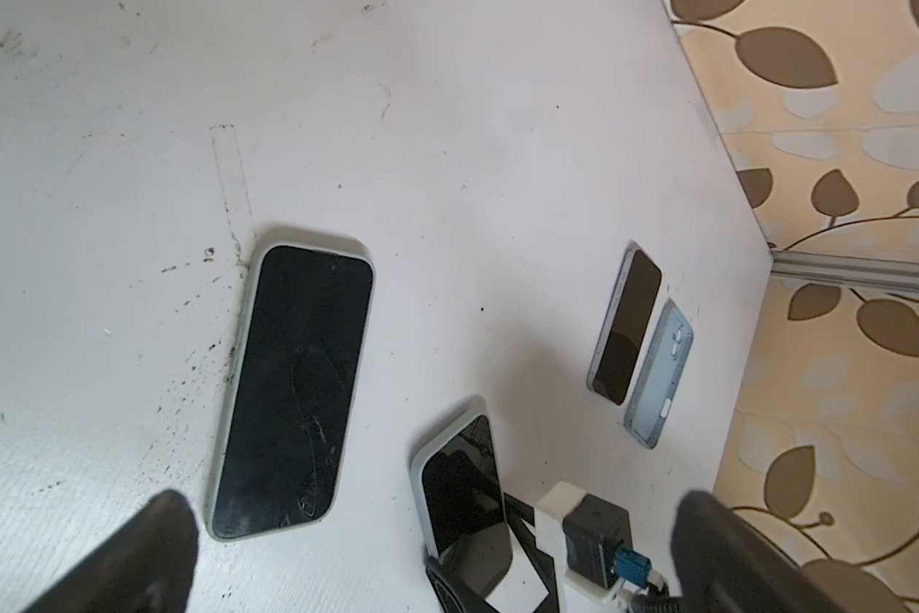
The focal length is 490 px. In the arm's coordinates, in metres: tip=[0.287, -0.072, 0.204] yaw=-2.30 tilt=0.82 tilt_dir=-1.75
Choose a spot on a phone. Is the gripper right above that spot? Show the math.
Phone: at (308, 285)
Spot straight below the gripper: (161, 334)
Gap right in the image: about 0.071 m
Gap up in the image: about 0.015 m
Image right, in the arm's axes = (cos(yaw), sin(yaw)) = (cos(-2.30), sin(-2.30)) = (-0.666, -0.746)
Image up, in the arm's axes = (-sin(yaw), cos(yaw)) = (0.746, -0.666)
Move = gap right * image right + gap up * image up = 0.071 * (-0.666, -0.746) + 0.015 * (0.746, -0.666) = (-0.036, -0.063) m
Target = tip + move = (0.287, -0.072) + (-0.036, -0.063) = (0.251, -0.135) m
Distance to move = sqrt((-0.036)^2 + (-0.063)^2) = 0.073 m
Lined up (within 0.02 m)? 0.073 >= 0.02, so no
